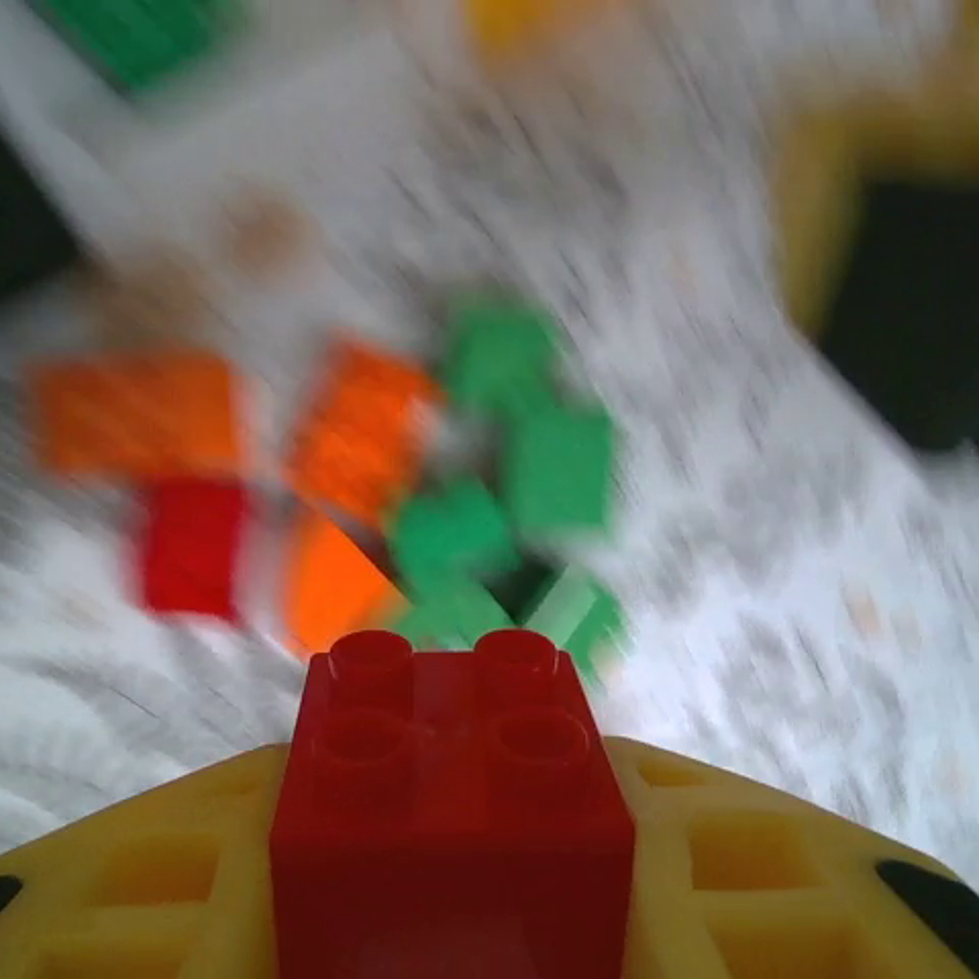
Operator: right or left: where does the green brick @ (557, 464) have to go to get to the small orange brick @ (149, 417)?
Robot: left
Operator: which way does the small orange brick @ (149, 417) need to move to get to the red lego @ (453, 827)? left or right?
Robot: right
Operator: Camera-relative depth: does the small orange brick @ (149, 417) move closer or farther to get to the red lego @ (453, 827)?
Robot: closer
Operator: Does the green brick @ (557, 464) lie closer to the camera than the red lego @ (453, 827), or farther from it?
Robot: farther
